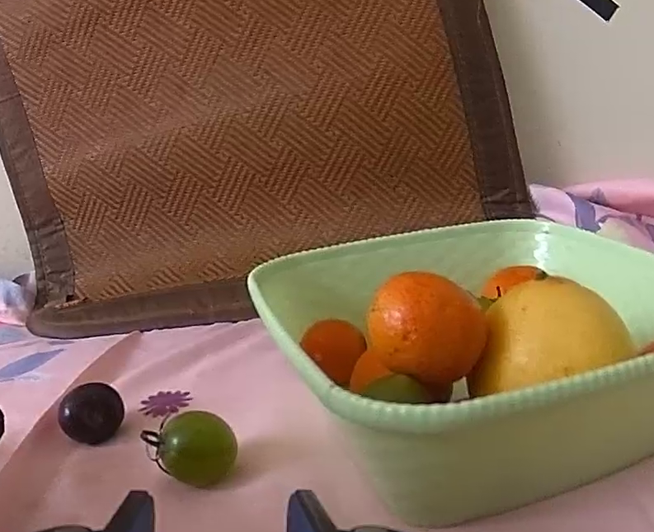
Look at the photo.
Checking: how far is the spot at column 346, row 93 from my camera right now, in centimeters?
42.7
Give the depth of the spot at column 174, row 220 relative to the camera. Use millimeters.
469
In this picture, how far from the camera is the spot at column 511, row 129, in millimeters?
434
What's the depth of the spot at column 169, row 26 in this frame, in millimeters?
423
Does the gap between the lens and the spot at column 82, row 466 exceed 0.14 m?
yes
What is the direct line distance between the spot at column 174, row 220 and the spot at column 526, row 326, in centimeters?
33.7
